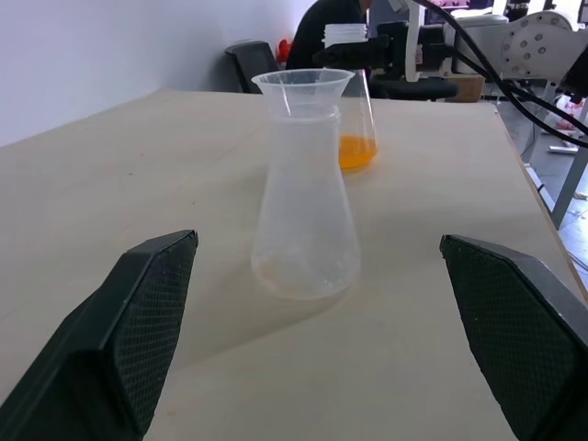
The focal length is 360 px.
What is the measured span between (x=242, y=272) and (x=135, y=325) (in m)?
0.228

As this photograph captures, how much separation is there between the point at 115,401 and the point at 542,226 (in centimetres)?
39.2

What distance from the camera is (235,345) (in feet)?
0.757

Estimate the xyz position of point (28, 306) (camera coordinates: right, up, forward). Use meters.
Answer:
(-0.204, -0.065, 0.274)

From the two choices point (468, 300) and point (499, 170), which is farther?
point (499, 170)

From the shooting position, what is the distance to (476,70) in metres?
0.327

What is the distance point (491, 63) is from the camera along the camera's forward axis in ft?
1.061

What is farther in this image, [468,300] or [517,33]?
[517,33]

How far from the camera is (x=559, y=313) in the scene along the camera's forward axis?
6.1cm

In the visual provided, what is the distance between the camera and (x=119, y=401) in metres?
0.061

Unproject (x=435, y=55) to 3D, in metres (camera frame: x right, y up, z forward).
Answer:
(0.130, 0.154, 0.332)

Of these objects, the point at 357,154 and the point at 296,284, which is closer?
the point at 296,284

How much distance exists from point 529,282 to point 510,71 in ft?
1.074

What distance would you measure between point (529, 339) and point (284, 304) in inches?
7.98

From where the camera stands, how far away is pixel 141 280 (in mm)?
68

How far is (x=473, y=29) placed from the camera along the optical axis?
1.042 feet

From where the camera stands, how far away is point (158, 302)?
0.073 metres
